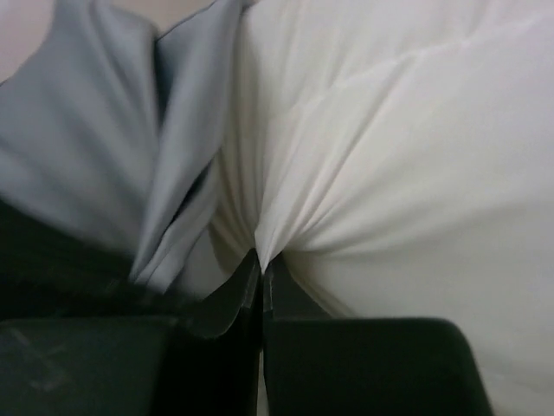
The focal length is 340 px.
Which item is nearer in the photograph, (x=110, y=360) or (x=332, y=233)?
(x=110, y=360)

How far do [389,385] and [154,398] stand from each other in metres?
0.020

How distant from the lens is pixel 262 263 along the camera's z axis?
0.120 m

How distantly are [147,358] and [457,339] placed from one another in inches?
1.14

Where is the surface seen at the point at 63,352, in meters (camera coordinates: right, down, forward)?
(-0.020, 0.013, 0.031)

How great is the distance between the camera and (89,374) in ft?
0.098

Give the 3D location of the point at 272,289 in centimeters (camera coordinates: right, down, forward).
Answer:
(-0.2, 2.2, 9.5)

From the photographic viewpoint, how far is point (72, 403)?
0.028 m

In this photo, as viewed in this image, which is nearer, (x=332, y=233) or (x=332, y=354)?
(x=332, y=354)

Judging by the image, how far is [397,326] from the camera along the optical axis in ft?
0.106

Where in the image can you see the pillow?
(389, 156)

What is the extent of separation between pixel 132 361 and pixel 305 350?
0.016 m

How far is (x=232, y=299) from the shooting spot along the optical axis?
0.289 feet

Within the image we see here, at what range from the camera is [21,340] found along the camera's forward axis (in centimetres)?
3.2

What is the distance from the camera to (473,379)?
1.17 inches

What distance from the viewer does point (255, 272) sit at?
0.361 ft
